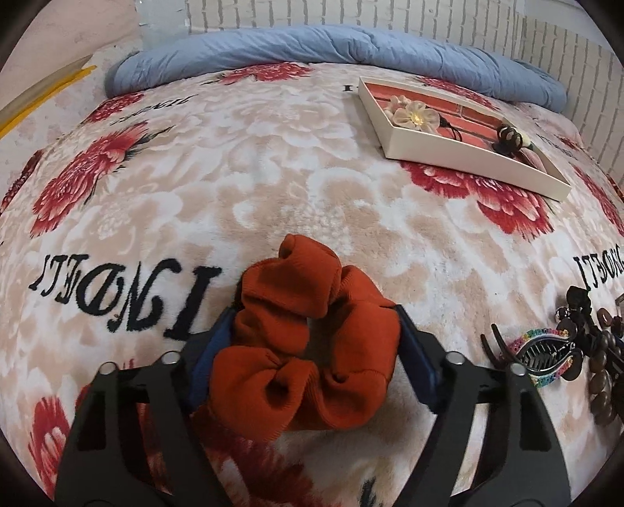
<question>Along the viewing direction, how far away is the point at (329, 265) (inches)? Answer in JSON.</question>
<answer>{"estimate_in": 3.8}</answer>
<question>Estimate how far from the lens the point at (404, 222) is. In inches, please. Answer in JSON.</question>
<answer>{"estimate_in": 6.6}</answer>
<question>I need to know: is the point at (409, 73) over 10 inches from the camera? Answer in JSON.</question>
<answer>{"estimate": true}</answer>
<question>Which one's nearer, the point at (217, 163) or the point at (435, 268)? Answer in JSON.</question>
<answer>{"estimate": "point at (435, 268)"}</answer>
